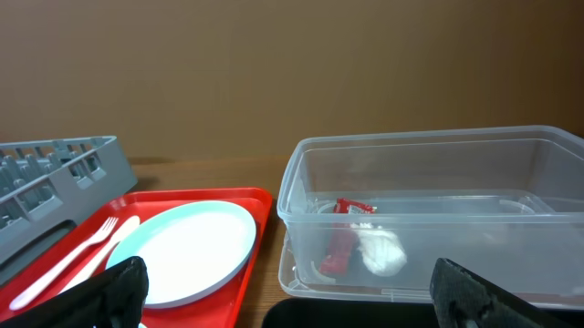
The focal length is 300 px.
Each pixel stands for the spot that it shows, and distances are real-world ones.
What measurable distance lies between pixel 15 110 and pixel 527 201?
0.996 metres

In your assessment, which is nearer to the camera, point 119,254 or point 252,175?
point 119,254

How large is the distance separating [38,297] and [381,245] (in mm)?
390

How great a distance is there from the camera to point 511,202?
1.256ft

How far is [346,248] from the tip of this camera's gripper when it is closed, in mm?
189

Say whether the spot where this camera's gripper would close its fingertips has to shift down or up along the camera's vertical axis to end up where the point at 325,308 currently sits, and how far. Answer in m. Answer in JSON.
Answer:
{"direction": "down", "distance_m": 0.087}

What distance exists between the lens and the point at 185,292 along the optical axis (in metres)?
0.317

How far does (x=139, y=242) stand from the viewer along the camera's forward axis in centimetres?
39.9

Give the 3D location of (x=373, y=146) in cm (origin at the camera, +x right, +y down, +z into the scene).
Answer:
(11.3, -2.3, 39.6)

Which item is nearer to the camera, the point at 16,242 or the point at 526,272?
the point at 526,272

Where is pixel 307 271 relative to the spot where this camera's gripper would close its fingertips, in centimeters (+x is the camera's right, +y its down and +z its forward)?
(2.0, 7.7, 21.2)

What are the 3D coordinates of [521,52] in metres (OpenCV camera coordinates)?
(0.391, -0.187, 0.493)

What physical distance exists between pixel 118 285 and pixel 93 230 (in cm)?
46.3

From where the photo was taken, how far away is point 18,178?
0.613 m

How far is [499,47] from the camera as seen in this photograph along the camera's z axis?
1.621ft

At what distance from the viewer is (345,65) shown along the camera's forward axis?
0.539m

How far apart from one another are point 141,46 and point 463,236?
0.612 meters

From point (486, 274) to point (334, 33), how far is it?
1.404 ft

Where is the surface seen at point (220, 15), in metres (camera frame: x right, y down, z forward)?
(-0.123, -0.265, 0.527)

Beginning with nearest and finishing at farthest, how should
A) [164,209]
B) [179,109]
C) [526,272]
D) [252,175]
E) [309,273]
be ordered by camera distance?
[526,272], [309,273], [164,209], [252,175], [179,109]

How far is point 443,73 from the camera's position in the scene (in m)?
0.523

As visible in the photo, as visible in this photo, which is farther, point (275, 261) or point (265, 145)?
point (265, 145)

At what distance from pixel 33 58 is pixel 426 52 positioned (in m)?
0.778

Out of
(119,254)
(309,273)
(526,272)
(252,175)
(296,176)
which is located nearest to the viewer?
(526,272)

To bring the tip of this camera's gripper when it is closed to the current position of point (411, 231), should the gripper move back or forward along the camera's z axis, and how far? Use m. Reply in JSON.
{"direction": "forward", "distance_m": 0.152}

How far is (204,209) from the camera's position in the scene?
0.448 meters

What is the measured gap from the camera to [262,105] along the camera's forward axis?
59.2cm
